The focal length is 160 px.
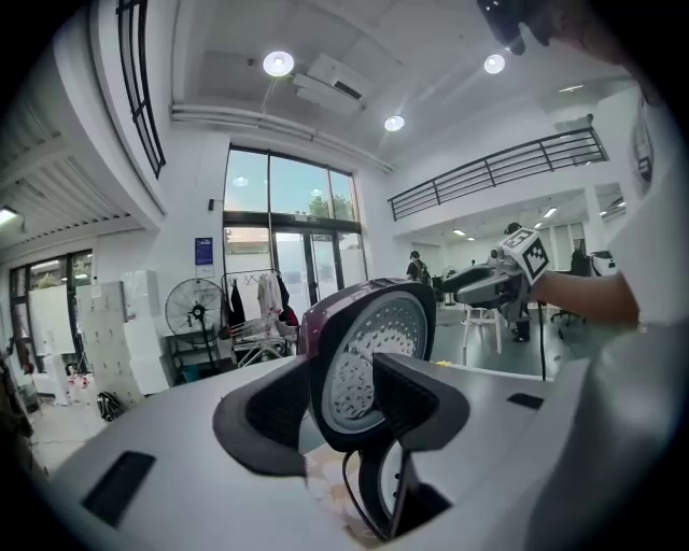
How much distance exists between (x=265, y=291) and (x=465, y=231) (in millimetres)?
6181

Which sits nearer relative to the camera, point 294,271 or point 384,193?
point 294,271

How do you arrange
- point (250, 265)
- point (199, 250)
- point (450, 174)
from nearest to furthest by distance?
point (199, 250) < point (250, 265) < point (450, 174)

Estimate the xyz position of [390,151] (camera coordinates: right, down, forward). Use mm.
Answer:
(1662, -4079, 4409)

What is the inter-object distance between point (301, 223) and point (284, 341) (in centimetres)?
247.3

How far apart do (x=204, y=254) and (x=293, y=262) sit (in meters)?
1.71

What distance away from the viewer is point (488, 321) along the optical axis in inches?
64.10

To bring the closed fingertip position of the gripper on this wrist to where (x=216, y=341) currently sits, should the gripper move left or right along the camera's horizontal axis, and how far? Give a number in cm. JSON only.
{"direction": "left", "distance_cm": 198.6}

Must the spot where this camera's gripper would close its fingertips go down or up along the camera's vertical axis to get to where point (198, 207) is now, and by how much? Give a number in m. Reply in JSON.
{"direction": "up", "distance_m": 1.230}

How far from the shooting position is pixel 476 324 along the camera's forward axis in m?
2.58

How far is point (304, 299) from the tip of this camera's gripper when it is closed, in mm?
3484

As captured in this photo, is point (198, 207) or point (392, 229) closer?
point (198, 207)

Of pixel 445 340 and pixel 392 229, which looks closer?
pixel 445 340

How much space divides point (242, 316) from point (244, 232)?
1583mm

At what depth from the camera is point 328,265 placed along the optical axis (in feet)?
12.83

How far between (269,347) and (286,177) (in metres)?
3.63

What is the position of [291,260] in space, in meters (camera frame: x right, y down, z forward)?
(-1.018, -0.321, 3.364)

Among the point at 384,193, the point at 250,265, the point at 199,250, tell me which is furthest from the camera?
the point at 384,193

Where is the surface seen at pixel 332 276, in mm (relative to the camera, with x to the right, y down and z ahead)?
(-174, 0, 3946)

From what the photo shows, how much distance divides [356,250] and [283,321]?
2.77 meters

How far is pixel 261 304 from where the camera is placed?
2691mm

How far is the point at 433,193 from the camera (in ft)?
12.51

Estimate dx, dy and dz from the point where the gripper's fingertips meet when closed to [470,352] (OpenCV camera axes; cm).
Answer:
(177.3, 98.2, 161.6)

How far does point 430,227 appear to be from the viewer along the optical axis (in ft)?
13.87

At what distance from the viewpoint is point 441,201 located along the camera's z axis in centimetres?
369.9

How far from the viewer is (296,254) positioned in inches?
135.59

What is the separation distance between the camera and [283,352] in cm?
249.8
